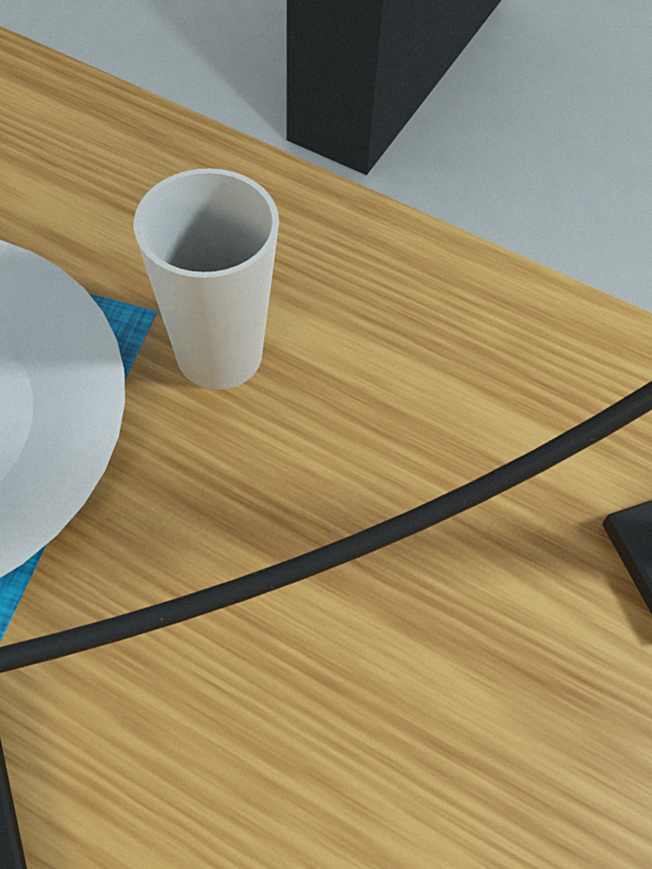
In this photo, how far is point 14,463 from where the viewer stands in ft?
1.678

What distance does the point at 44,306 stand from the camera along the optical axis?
0.552m

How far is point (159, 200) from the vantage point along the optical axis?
479mm

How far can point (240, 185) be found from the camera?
1.582 ft

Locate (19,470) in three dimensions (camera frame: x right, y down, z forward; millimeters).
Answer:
(-152, 18, 508)

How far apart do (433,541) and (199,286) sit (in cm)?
16.8

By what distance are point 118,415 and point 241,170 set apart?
0.197 metres

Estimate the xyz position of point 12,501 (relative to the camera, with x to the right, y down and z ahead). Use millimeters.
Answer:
(-152, 33, 495)

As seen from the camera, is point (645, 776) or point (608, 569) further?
point (608, 569)

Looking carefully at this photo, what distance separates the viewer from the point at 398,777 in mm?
444

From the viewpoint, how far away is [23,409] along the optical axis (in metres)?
0.528

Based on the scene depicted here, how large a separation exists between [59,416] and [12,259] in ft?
0.342

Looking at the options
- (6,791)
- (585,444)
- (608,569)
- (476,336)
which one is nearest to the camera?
(585,444)

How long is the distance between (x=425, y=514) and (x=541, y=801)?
187mm

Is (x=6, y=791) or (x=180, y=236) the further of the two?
(x=180, y=236)

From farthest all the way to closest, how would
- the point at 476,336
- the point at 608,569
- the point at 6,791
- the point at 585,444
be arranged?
the point at 476,336
the point at 608,569
the point at 6,791
the point at 585,444

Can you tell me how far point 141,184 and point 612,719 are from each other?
1.317ft

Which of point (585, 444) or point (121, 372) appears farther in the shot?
point (121, 372)

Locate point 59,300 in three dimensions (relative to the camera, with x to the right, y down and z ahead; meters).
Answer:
(-0.144, -0.072, 0.551)

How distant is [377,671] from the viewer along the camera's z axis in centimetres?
46.8

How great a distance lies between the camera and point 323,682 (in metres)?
0.465

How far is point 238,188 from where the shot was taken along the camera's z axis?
19.07 inches

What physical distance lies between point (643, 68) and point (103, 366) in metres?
1.610
